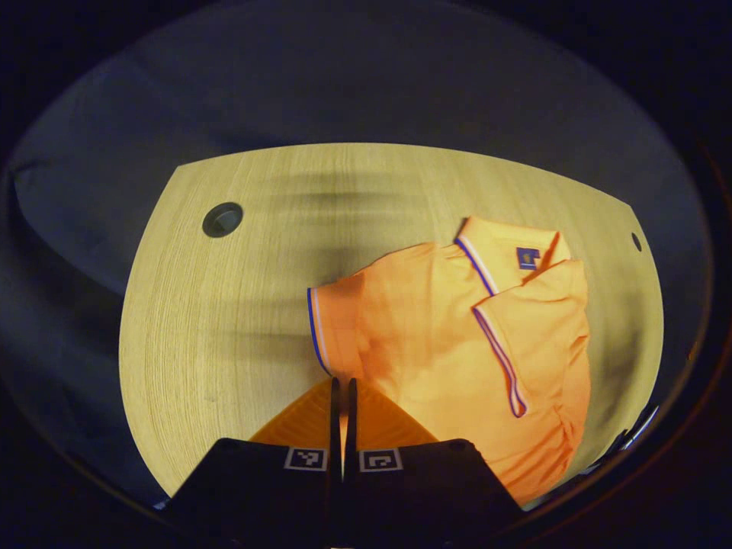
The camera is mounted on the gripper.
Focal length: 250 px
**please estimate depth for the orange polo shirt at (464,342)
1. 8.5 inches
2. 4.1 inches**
1

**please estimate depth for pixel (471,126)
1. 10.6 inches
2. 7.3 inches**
1

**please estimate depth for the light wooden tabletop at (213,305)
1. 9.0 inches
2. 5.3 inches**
1

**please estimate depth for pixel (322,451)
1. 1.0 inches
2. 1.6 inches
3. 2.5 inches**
3

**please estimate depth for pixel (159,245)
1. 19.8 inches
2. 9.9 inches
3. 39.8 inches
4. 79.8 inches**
2

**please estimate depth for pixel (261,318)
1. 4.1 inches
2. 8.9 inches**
2

